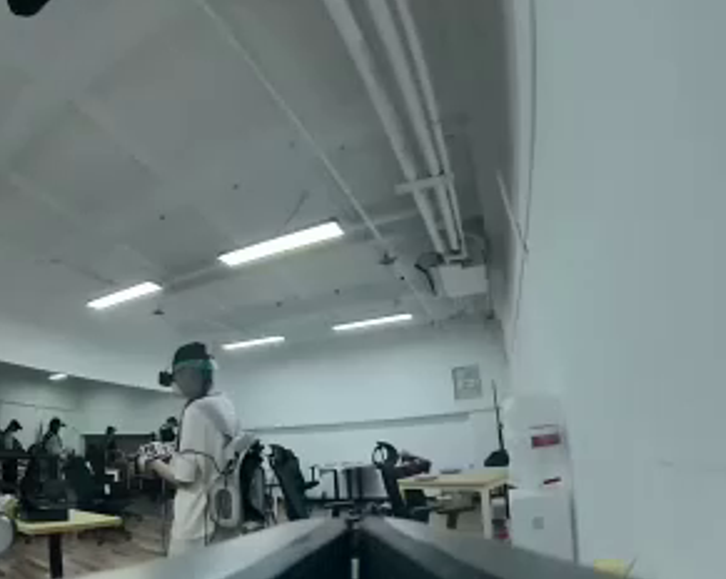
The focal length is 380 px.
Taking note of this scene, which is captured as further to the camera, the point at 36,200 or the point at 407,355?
the point at 407,355

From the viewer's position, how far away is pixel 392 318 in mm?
5684

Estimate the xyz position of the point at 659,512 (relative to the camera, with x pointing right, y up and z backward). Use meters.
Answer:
(0.611, -0.436, -0.567)

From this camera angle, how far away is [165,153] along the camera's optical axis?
123.80 inches

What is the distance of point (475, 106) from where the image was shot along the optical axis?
8.707ft

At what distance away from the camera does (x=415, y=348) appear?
603.7cm

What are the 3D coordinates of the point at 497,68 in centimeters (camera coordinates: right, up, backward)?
(71.8, 119.9, -185.0)

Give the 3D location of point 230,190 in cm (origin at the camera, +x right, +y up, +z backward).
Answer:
(-134.0, 102.4, -370.2)

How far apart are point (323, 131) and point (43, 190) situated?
2.995 m

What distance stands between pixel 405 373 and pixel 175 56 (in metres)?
5.143

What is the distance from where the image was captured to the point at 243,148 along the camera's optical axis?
10.570 ft

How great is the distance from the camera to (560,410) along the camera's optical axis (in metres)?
1.642

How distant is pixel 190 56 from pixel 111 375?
468.9 cm

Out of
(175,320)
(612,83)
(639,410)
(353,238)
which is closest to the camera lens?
(612,83)

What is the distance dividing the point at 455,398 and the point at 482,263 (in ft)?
8.818

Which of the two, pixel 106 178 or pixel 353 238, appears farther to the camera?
pixel 353 238

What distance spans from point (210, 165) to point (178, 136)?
1.439 ft

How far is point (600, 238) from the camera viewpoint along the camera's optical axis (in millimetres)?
850

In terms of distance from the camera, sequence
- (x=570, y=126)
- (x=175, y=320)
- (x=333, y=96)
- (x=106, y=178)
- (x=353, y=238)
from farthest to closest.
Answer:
1. (x=175, y=320)
2. (x=353, y=238)
3. (x=106, y=178)
4. (x=333, y=96)
5. (x=570, y=126)

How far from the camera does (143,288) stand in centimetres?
377.9

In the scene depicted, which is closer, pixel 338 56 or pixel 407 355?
pixel 338 56

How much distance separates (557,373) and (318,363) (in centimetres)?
490.9

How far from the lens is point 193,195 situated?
3699mm
